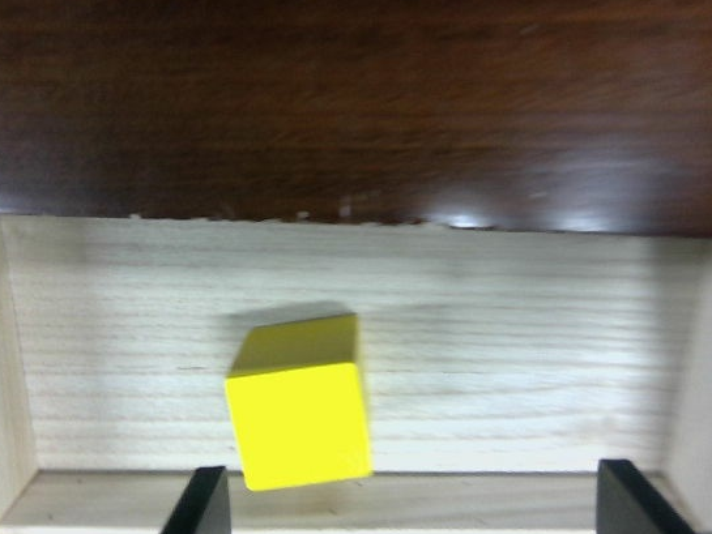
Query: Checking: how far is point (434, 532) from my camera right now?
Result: 0.260 metres from the camera.
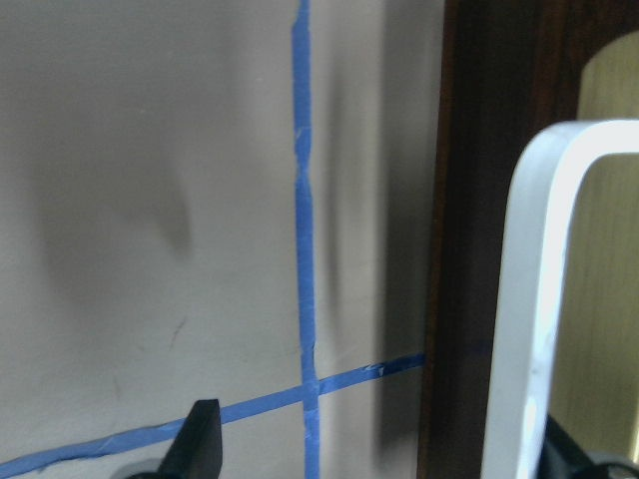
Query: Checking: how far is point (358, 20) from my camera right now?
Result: 0.238 metres from the camera.
